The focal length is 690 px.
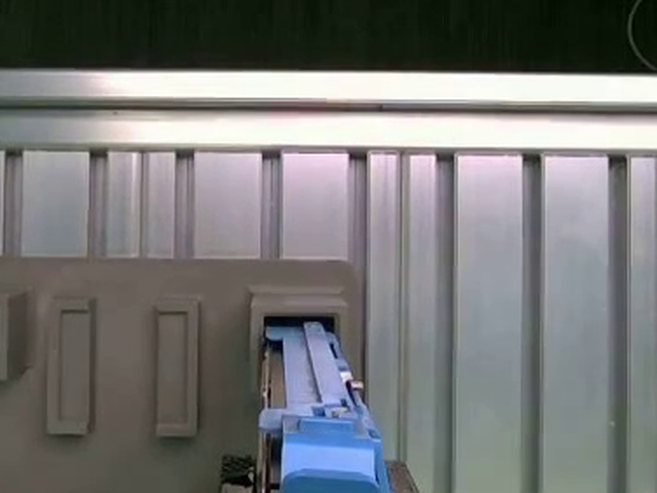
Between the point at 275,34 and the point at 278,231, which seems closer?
the point at 278,231

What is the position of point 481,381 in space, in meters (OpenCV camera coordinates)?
(0.069, 0.061, 0.328)

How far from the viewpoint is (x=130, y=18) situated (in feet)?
3.573

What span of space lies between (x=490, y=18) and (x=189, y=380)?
1000 millimetres

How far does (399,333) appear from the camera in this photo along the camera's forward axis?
0.324 meters

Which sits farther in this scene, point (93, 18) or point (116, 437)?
point (93, 18)

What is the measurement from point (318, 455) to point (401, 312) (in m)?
0.197

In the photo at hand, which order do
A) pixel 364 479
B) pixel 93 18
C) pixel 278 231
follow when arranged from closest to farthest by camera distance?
pixel 364 479 < pixel 278 231 < pixel 93 18

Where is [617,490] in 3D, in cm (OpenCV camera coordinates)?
(13.1, 11.1, 33.5)

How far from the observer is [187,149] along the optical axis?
1.024ft

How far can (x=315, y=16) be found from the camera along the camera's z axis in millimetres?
1114

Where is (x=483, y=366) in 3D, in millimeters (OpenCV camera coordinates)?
(70, 54, 328)

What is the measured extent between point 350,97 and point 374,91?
1.1cm

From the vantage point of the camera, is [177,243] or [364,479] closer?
[364,479]

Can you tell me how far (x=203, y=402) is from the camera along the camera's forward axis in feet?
1.010

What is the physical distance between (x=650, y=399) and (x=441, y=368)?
0.097 m

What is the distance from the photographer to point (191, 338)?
0.984 feet

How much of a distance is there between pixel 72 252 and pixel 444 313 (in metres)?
0.173

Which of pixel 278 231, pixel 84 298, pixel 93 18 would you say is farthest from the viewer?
pixel 93 18

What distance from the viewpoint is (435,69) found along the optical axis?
1137 millimetres

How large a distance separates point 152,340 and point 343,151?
12.1 cm

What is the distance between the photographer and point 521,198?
325mm

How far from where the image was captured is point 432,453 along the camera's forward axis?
32.8 centimetres
